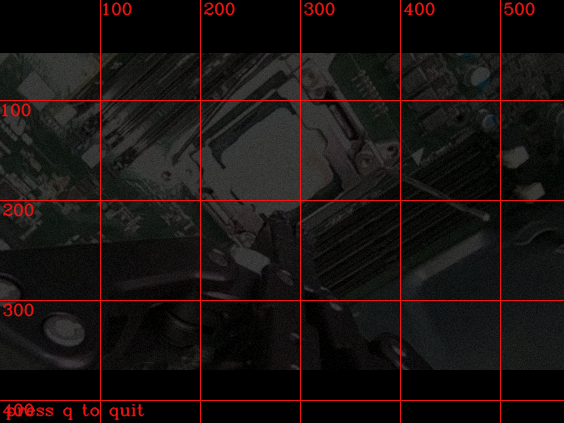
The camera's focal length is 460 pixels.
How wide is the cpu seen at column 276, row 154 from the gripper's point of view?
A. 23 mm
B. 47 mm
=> B.
